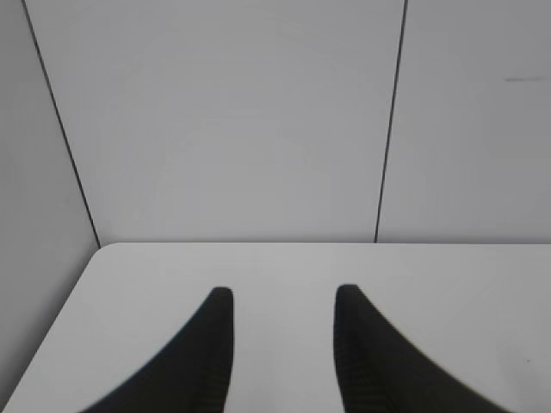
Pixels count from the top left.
the spot at pixel (x=77, y=80) z-depth (metres) ... 0.495
the spot at pixel (x=255, y=175) distance from viewpoint (metres) ... 0.556
the spot at pixel (x=77, y=80) distance from the spot at pixel (x=255, y=175) (metres) ... 0.238
